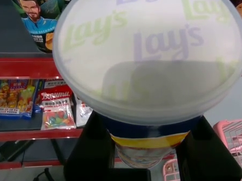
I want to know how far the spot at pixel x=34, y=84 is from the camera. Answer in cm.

74

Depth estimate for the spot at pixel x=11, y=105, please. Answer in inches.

27

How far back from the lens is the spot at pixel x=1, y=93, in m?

0.71

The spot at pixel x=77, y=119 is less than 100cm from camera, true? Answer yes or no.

yes

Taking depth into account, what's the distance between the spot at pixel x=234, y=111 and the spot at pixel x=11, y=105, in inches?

56

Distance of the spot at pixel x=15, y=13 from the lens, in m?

0.38

